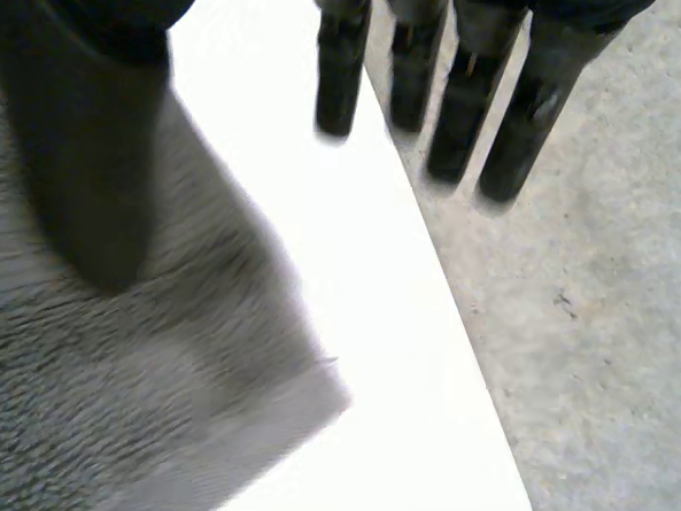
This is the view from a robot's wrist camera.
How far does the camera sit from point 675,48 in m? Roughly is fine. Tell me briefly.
Somewhere near 0.40 m.
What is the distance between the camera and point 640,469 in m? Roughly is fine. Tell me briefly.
About 0.44 m.
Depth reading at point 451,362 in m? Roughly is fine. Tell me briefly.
Maybe 0.46 m.
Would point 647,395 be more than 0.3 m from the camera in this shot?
yep
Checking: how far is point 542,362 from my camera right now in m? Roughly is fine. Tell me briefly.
0.48 m, roughly.
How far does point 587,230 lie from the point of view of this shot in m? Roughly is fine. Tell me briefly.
Its depth is about 0.44 m.
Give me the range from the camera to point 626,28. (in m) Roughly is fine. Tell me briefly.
That's 0.41 m.
